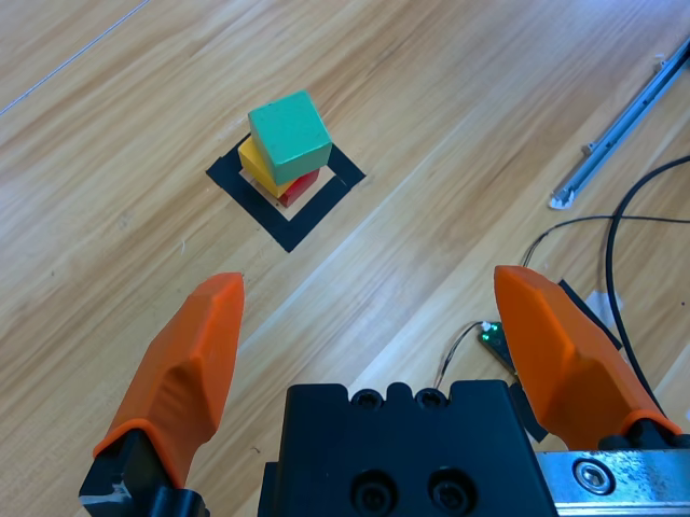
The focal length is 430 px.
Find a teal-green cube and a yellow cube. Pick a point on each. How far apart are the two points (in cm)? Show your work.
Teal-green cube: at (291, 135), depth ≈ 26.5 cm
Yellow cube: at (250, 156), depth ≈ 30.4 cm
Difference in the image plane ≈ 3.4 cm
Depth difference = 30.4 − 26.5 = 3.9 cm
Distance = √(difference in the image plane² + depth difference²) = √(3.4² + 3.9²) = 5.2 cm
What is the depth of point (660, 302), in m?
0.418
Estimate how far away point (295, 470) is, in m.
0.066
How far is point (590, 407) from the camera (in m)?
0.090
